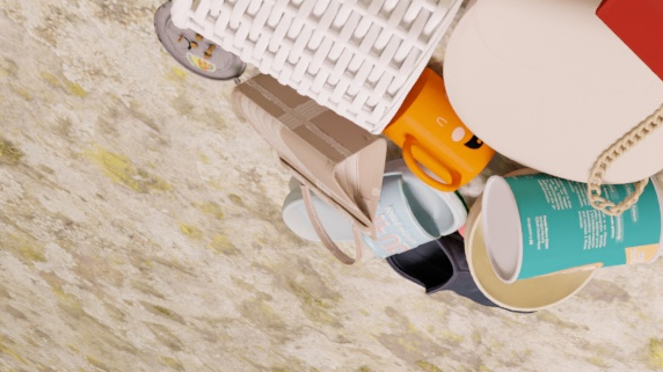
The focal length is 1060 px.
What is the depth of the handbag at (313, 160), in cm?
106.2
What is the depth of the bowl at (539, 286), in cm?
108.9
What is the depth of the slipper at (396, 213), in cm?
115.2
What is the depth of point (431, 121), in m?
0.991
